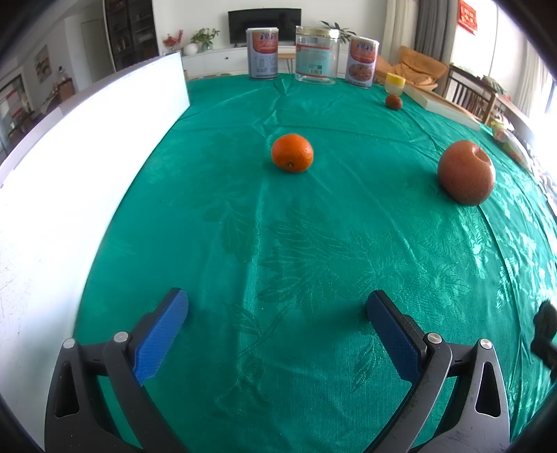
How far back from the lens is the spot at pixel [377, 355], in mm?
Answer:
About 93 mm from the camera.
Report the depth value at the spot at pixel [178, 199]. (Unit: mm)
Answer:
Its depth is about 160 mm.
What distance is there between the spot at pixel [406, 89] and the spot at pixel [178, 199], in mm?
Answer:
They're about 593 mm apart.
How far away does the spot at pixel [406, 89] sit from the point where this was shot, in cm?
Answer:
It's about 39.5 cm away.
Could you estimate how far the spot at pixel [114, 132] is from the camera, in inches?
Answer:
Roughly 5.4 in from the viewpoint.
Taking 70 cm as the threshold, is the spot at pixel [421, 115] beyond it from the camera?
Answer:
no
